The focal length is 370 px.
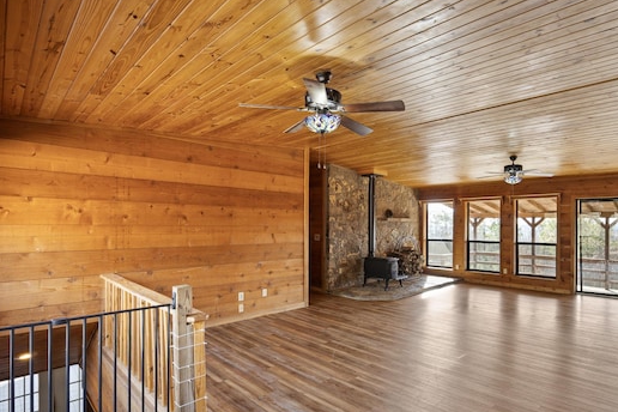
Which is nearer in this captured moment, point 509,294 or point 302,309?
point 302,309

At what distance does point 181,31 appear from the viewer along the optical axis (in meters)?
2.29

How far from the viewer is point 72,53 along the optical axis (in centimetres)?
256

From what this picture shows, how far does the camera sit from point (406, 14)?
2060 mm

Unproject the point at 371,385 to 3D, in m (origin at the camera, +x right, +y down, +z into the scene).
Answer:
(0.57, 1.62, 3.22)

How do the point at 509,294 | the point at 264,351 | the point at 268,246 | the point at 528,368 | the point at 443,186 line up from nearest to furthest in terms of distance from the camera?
the point at 528,368
the point at 264,351
the point at 268,246
the point at 509,294
the point at 443,186

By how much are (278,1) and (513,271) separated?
8363 millimetres

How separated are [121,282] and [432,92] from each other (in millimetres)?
3531

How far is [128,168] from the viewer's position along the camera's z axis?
4.61m

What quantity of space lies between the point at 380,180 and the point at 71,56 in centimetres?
715

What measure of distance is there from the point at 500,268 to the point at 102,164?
27.2 feet

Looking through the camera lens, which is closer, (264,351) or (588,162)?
(264,351)

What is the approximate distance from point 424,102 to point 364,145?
214 centimetres

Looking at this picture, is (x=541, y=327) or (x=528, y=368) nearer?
(x=528, y=368)

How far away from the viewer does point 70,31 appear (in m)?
2.28

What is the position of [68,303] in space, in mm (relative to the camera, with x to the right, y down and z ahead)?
(-2599, 1071, 4157)

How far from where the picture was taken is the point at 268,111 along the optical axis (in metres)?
3.93

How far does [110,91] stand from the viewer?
3.32 m

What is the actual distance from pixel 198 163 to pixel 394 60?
10.8 ft

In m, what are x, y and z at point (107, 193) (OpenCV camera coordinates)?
(-2.33, -0.14, 4.46)

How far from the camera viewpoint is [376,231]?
28.4 feet

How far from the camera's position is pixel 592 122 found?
3897 millimetres

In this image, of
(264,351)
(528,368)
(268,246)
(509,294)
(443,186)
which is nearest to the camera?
(528,368)
